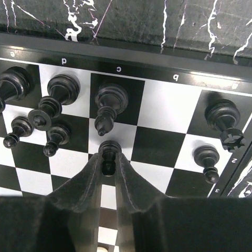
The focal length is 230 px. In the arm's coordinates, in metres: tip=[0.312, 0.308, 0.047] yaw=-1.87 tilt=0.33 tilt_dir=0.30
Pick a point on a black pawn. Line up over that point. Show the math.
Black pawn: pixel (110, 150)
Spot straight below the gripper: (111, 148)
Error right in the image ~ 0.000 m
Error up in the image ~ 0.003 m
Image right, in the arm's axes = (cos(yaw), sin(yaw)) = (cos(-1.87), sin(-1.87)) = (-0.295, -0.956)
Image up, in the arm's axes = (-sin(yaw), cos(yaw)) = (0.956, -0.295)
Move = error right * image right + error up * image up = 0.000 * (-0.295, -0.956) + 0.003 * (0.956, -0.295) = (0.003, -0.001) m
Goal = tip + move = (0.312, 0.308) + (0.003, -0.001) = (0.315, 0.307) m
Length of the move = sqrt(0.003**2 + (-0.001)**2) = 0.003 m
Lined up before moving (within 0.02 m)? 0.003 < 0.02, so yes
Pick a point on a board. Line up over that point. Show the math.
Board: pixel (98, 54)
Spot straight below the gripper: (111, 148)
Error right in the image ~ -0.008 m
Error up in the image ~ 0.063 m
Image right, in the arm's axes = (cos(yaw), sin(yaw)) = (cos(-1.87), sin(-1.87)) = (-0.295, -0.956)
Image up, in the arm's axes = (-sin(yaw), cos(yaw)) = (0.956, -0.295)
Move = error right * image right + error up * image up = -0.008 * (-0.295, -0.956) + 0.063 * (0.956, -0.295) = (0.063, -0.011) m
Goal = tip + move = (0.312, 0.308) + (0.063, -0.011) = (0.375, 0.297) m
Length of the move = sqrt(0.063**2 + (-0.011)**2) = 0.064 m
Lined up before moving (within 0.02 m)? 0.064 >= 0.02, so no
